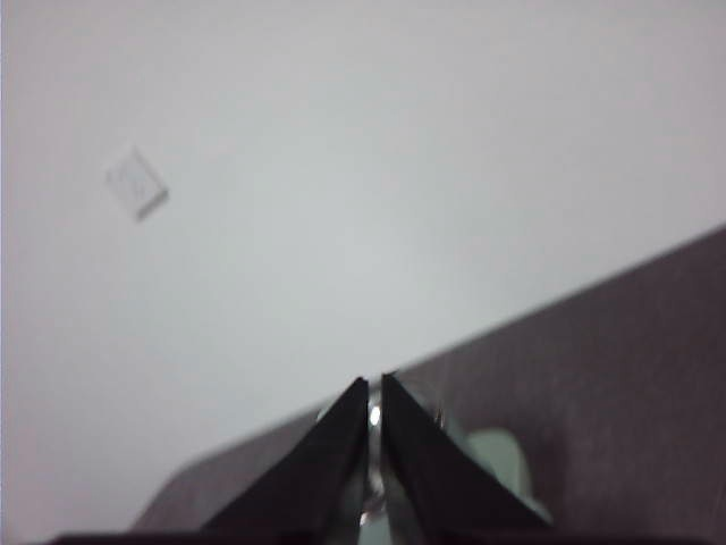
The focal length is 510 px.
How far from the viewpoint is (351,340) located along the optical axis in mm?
865

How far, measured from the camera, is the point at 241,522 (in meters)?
0.07

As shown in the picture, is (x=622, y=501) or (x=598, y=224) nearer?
(x=622, y=501)

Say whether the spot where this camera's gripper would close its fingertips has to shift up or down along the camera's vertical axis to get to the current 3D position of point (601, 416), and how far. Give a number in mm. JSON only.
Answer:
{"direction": "down", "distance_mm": 114}

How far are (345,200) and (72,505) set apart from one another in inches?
38.33

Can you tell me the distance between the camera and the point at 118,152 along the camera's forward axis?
820mm

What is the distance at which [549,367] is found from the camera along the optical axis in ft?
2.07

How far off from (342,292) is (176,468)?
0.54 m

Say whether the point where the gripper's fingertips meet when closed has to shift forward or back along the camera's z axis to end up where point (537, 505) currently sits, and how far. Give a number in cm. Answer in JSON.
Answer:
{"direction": "forward", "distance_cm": 32.4}

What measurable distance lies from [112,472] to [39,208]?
0.57 m

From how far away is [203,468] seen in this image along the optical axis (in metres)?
1.01

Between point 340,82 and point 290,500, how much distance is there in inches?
27.58

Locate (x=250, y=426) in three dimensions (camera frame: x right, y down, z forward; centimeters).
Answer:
(-22.9, 29.3, 96.5)

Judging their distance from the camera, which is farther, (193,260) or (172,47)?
(193,260)

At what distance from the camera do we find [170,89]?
76.5cm

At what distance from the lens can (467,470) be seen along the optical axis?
0.261ft

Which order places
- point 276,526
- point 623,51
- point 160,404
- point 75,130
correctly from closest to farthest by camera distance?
point 276,526, point 623,51, point 75,130, point 160,404

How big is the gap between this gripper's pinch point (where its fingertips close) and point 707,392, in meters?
0.45

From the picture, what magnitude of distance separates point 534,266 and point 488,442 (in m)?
0.34

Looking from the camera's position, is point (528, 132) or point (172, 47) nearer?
point (528, 132)

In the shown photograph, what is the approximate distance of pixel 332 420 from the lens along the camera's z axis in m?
0.10

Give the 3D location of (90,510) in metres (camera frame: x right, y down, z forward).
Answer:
(-0.628, 0.534, 1.142)

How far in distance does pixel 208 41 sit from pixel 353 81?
217mm

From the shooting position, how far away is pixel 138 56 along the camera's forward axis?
2.482ft

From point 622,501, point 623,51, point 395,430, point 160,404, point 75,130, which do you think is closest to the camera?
point 395,430

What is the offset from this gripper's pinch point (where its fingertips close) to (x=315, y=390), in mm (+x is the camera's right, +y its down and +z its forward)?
(-102, 184, 794)

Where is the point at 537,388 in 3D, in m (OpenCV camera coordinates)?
(0.195, 0.140, 0.606)
